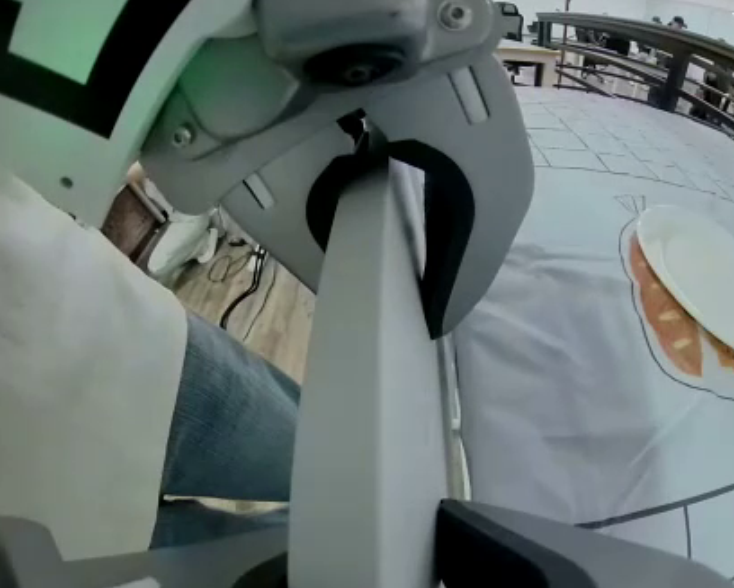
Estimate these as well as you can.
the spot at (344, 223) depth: 105 mm
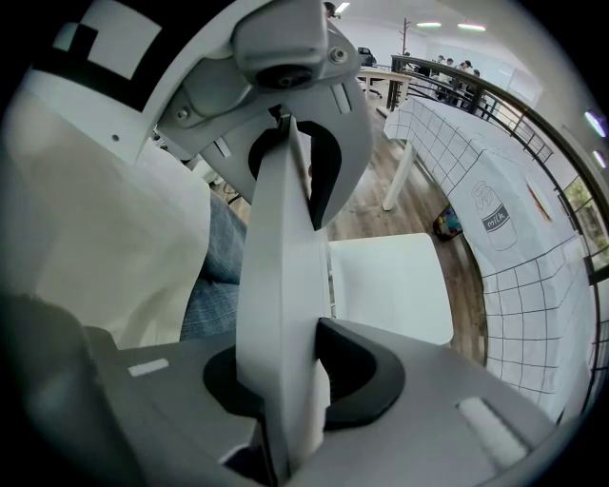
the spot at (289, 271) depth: 67 mm
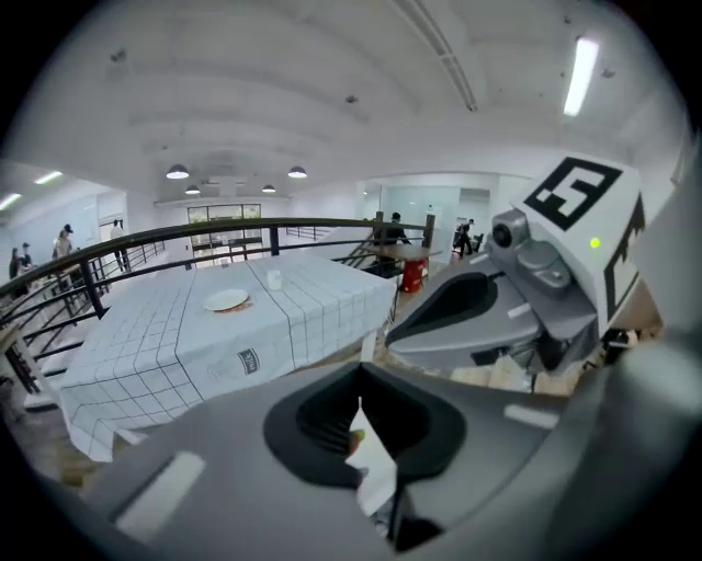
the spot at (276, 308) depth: 473 mm
